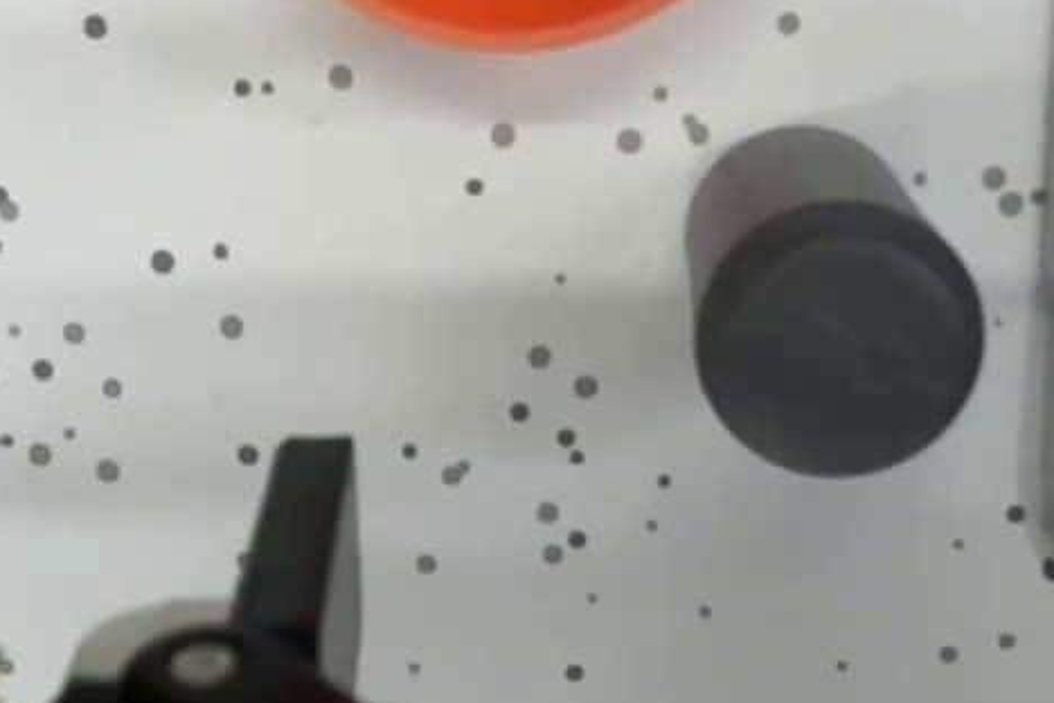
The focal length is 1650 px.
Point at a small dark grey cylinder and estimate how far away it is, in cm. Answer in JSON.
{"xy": [836, 300], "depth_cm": 15.4}
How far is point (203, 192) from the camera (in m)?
0.215
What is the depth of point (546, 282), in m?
0.214
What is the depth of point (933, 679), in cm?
22.1
